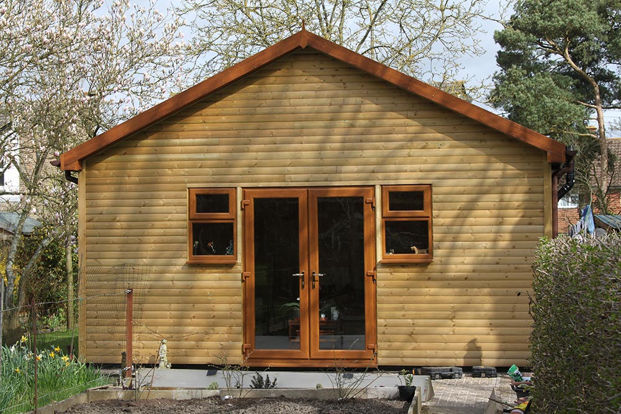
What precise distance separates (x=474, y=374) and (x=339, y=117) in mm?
3893

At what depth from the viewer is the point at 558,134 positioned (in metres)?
29.1

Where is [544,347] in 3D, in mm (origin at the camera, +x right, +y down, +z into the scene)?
(1715, 1031, 5484)

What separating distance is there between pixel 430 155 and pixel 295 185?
1.87m

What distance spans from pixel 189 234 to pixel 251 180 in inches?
44.7

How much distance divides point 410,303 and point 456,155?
209 centimetres

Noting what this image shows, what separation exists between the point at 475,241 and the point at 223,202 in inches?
137

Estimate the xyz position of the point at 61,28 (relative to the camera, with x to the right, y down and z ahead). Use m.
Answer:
(-4.15, -2.99, 12.52)

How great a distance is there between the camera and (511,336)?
999cm

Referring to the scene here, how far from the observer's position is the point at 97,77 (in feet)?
46.0

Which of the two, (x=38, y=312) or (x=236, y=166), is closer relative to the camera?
(x=236, y=166)

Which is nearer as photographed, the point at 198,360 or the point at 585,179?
the point at 198,360

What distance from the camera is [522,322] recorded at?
32.8ft

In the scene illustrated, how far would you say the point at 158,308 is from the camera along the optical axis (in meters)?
10.4

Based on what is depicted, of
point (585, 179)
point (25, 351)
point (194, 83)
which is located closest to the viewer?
point (25, 351)

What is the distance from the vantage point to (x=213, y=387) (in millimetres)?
7781

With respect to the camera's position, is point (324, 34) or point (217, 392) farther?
point (324, 34)

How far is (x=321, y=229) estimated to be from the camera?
33.6ft

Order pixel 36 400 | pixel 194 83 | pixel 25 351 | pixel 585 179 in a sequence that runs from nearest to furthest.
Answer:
pixel 36 400 < pixel 25 351 < pixel 194 83 < pixel 585 179

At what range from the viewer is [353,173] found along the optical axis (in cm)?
1026

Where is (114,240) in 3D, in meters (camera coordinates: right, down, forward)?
(-2.76, 0.47, 10.57)

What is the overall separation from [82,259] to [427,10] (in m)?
14.0

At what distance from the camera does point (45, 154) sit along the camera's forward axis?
13.8 metres
